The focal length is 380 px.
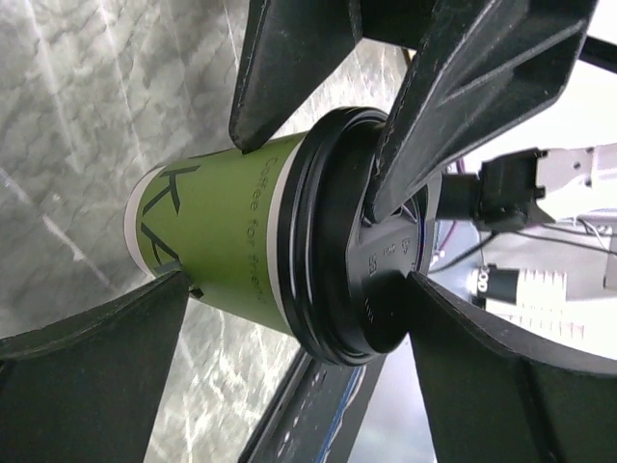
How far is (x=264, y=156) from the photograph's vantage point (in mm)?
129

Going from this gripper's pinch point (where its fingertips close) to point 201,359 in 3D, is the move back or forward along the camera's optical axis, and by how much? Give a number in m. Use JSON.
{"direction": "forward", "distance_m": 0.063}

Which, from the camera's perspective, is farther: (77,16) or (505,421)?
(77,16)

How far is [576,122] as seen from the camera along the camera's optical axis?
0.660m

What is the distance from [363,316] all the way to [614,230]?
31.34 inches

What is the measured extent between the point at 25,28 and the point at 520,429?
189mm

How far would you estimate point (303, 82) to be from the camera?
0.477 ft

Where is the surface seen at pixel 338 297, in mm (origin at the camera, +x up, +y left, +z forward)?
(-18, -9, 107)

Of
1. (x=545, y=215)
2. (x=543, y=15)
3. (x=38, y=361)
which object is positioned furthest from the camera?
(x=545, y=215)

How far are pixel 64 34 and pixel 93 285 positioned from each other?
10.0 centimetres

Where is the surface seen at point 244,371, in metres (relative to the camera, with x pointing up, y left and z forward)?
(-0.089, 0.041, 0.243)

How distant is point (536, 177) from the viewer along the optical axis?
0.398 m

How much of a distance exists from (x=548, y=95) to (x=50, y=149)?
17.7 centimetres

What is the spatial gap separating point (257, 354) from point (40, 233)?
6.02 inches

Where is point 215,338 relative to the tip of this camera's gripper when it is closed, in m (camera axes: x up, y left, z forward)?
(-0.043, 0.048, 0.071)

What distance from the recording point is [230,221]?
0.126 m

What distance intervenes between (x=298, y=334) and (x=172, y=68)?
0.147 meters

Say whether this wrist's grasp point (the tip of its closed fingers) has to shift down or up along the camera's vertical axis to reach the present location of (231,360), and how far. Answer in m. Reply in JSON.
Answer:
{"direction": "down", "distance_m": 0.060}

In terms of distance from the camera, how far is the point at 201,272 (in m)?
0.140

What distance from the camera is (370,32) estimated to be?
0.520 ft

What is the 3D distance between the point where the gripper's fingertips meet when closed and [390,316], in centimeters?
4.1

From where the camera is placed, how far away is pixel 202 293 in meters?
0.148

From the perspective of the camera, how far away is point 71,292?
6.02 inches

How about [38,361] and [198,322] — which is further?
[198,322]

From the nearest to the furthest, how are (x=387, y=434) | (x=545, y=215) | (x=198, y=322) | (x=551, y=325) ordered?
(x=198, y=322) → (x=545, y=215) → (x=387, y=434) → (x=551, y=325)

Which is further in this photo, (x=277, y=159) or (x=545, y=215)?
(x=545, y=215)

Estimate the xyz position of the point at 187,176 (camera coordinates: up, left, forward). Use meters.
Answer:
(0.023, 0.048, 0.152)
